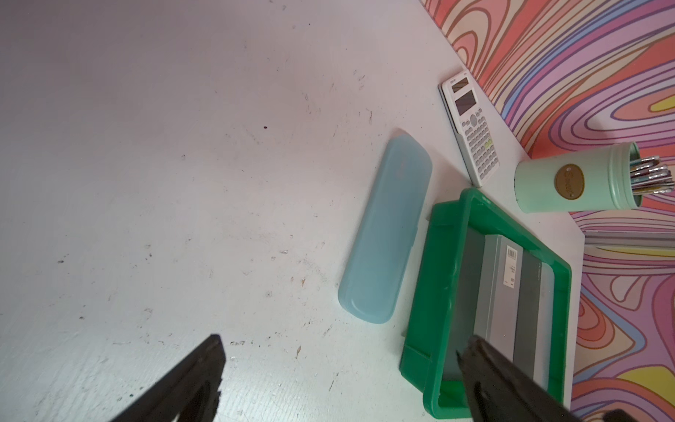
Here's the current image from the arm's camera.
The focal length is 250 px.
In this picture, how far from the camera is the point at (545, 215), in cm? 57.4 cm
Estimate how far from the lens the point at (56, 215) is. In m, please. 0.165 m
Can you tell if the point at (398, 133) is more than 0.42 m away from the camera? No
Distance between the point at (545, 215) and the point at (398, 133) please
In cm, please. 48.6 cm
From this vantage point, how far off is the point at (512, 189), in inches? 19.4 in
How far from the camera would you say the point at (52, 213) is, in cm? 16.4 cm
